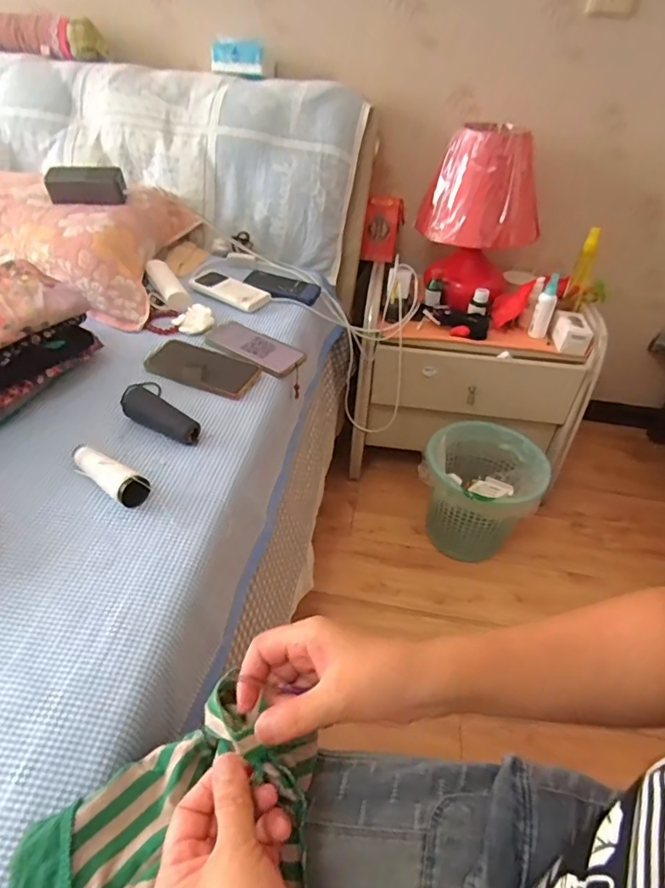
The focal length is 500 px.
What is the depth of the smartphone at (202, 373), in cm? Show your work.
Opposite edges: (151, 353), (251, 386)
Physical span across the view ≈ 15.7 cm
Span in the image = √((251 − 151)² + (386 − 353)²) = 105 px
Depth = focal length × physical span / span in the image = 500 × 15.7 / 105 = 74.8 cm
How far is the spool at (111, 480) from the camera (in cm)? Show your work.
Opposite edges: (73, 451), (146, 499)
Physical span across the view ≈ 9.9 cm
Span in the image = √((146 − 73)² + (499 − 451)²) = 87 px
Depth = focal length × physical span / span in the image = 500 × 9.9 / 87 = 56.9 cm
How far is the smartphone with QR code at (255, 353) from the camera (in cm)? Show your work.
Opposite edges: (212, 328), (297, 368)
Physical span across the view ≈ 14.9 cm
Span in the image = √((297 − 212)² + (368 − 328)²) = 94 px
Depth = focal length × physical span / span in the image = 500 × 14.9 / 94 = 79.3 cm
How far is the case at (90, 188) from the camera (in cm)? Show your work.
Opposite edges: (44, 185), (126, 186)
Physical span across the view ≈ 14.7 cm
Span in the image = √((126 − 44)² + (186 − 185)²) = 82 px
Depth = focal length × physical span / span in the image = 500 × 14.7 / 82 = 89.6 cm
